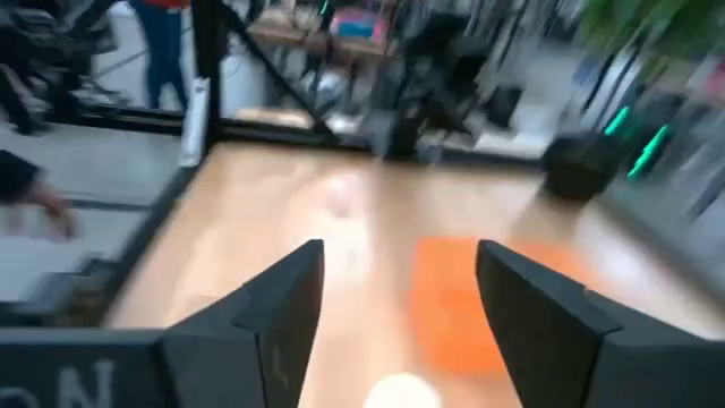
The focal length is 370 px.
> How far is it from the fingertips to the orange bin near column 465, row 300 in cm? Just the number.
35.8
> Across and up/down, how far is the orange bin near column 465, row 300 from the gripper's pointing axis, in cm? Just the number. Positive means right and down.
[11.0, 20.6]
